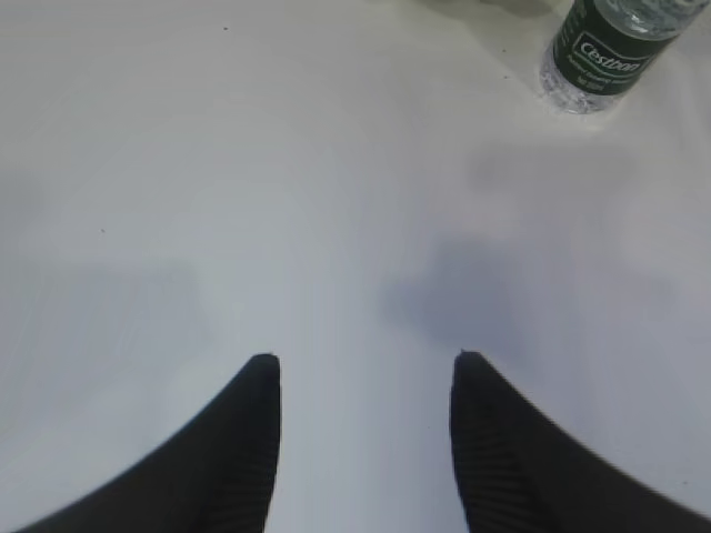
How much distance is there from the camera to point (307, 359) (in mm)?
308

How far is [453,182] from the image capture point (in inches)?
13.54

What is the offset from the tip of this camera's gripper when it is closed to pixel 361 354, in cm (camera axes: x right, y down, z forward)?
(0.1, 2.9, 18.9)

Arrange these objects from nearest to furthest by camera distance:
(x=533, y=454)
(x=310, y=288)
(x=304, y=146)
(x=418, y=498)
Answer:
(x=533, y=454) < (x=418, y=498) < (x=310, y=288) < (x=304, y=146)

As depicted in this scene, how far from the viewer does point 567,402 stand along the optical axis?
30.6cm

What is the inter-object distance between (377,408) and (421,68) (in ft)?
0.73

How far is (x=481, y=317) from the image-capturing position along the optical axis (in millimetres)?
319

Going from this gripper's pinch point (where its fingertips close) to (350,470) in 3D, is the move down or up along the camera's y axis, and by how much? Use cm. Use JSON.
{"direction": "down", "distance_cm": 8.6}

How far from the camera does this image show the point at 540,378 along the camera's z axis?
1.016ft

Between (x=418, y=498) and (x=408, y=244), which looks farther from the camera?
(x=408, y=244)

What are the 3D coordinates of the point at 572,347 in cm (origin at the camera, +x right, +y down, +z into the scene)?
(12.5, 5.7, 31.5)

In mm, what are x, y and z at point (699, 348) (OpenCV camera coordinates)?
(198, 58, 319)

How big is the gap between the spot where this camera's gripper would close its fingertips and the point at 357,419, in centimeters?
18.9

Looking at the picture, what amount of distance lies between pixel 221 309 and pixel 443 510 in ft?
0.53

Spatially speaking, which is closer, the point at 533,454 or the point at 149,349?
the point at 533,454

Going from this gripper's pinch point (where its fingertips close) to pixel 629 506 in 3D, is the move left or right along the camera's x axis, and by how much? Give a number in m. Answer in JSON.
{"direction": "right", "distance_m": 0.030}

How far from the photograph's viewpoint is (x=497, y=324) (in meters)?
0.32

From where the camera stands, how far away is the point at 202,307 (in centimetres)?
31.5

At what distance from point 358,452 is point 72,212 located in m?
0.22

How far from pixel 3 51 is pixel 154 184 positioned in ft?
0.47

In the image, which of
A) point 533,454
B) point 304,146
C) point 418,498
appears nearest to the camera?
point 533,454

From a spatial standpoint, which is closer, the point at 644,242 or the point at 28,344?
the point at 28,344

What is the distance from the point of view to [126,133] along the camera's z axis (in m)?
0.35

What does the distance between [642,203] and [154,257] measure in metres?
0.30

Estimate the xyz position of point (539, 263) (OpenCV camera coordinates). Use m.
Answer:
(0.111, 0.009, 0.330)

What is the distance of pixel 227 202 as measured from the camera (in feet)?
1.10

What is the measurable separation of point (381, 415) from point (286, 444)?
0.05 meters
